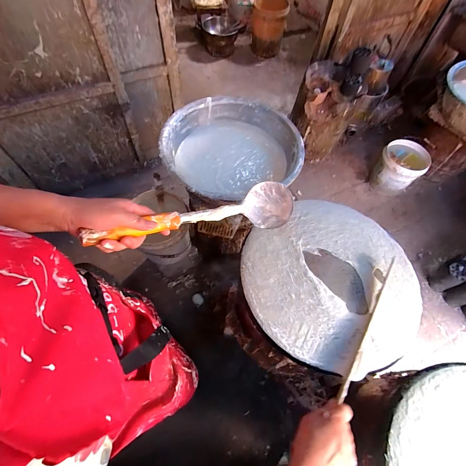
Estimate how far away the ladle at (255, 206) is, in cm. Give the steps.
Edges: (81, 231), (293, 210)
Physical size ≈ 36.9 cm
Size in pixels = sqrt((293 - 81)^2 + (231 - 210)^2) = 213 px
Focal length ≈ 270 px
Distance from the camera = focal length * physical size / size in pixels = 270 * 36.9 / 213 = 46.8 cm
